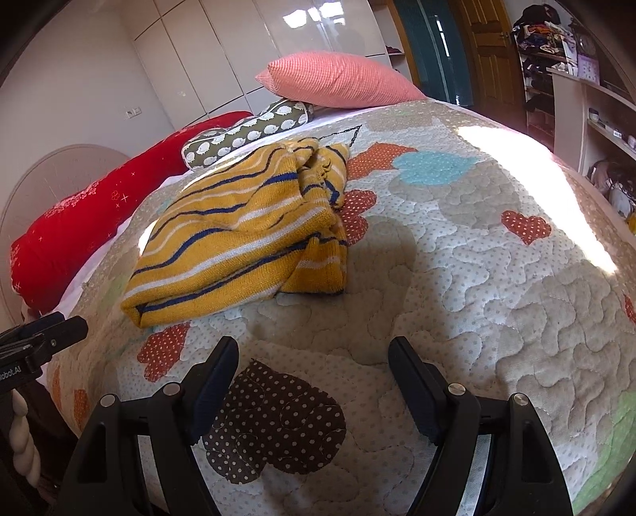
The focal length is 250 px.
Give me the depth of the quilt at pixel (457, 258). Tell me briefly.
It's roughly 5.3 inches from the lens.
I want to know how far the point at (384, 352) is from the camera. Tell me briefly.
Depth: 4.4 inches.
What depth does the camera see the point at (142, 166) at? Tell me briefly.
25.0 inches from the camera.
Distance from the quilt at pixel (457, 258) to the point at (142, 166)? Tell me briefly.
Approximately 36.4 inches.
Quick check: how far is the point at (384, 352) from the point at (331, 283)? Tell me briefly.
I get 2.0 inches.
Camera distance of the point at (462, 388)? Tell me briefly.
I'd say 2.6 inches.
